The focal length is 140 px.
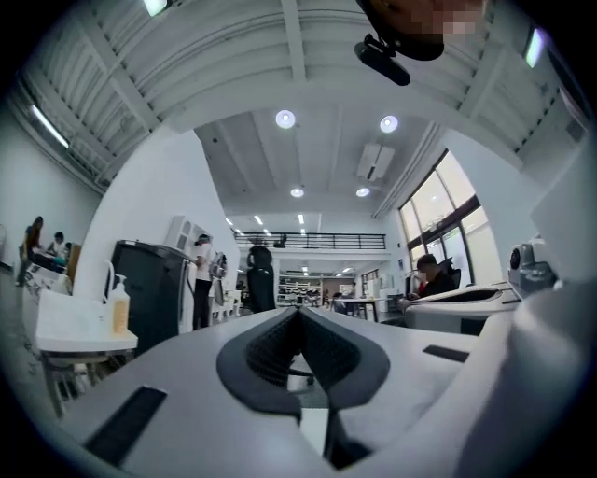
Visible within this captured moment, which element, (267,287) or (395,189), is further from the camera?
(395,189)

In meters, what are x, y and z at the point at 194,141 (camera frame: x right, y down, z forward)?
(-2.170, -2.045, 2.224)

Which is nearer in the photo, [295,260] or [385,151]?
[385,151]

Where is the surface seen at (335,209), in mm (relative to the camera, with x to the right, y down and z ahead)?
(1919, -1462, 6947)

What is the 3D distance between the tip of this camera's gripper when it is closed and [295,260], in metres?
7.025

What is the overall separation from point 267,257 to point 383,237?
23.875ft

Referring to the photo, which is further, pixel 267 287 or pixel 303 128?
pixel 303 128

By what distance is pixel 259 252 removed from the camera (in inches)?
43.02

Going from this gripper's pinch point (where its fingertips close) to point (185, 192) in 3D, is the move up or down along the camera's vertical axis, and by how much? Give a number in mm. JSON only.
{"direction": "up", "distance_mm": 941}

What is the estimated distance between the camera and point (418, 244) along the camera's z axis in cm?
467.5

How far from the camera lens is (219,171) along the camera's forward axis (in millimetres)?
5689

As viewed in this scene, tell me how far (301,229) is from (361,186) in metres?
3.927

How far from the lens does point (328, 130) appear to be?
13.687 ft

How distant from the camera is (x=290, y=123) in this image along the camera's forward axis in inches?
129.00

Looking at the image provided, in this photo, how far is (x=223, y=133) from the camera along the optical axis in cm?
405.6

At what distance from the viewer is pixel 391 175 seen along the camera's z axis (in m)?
5.132

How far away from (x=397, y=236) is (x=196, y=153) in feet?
25.114

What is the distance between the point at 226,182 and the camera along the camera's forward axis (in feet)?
20.886

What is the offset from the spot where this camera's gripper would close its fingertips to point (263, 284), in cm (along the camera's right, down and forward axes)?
(-25.7, 28.4, 87.9)

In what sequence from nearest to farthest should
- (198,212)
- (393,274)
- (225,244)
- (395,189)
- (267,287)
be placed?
(267,287)
(198,212)
(225,244)
(395,189)
(393,274)

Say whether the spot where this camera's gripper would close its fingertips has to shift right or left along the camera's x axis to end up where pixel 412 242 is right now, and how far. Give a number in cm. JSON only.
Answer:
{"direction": "right", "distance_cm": 486.2}

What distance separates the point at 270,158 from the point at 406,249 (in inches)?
277.48

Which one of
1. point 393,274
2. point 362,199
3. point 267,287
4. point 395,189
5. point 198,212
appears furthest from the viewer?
point 362,199

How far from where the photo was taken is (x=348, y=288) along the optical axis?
700.2cm

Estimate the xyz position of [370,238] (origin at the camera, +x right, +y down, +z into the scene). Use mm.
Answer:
(3718, 12, 6686)

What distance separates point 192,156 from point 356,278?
8.266 metres

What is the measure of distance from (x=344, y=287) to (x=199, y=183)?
7533mm
